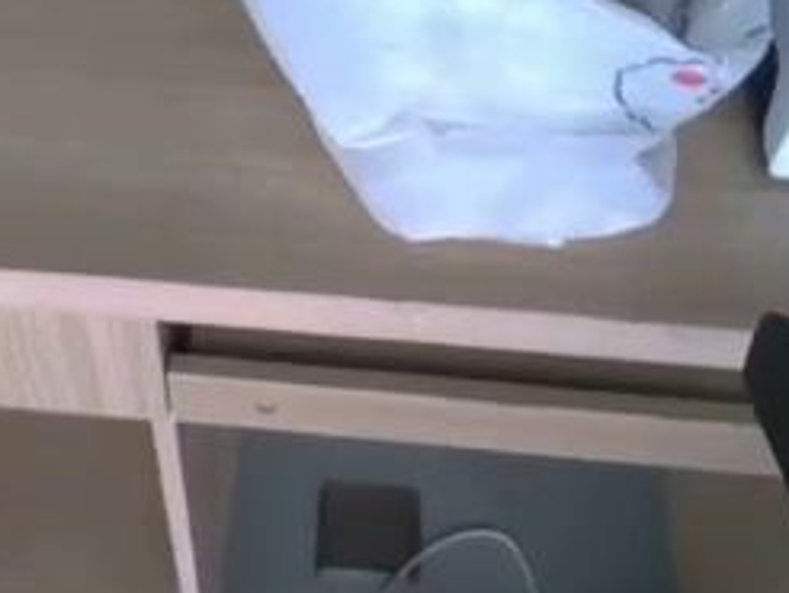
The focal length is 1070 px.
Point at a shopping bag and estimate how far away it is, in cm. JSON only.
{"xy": [450, 30], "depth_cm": 41.2}
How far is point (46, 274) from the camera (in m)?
0.486
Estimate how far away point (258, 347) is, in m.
0.585
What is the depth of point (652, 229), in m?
0.508
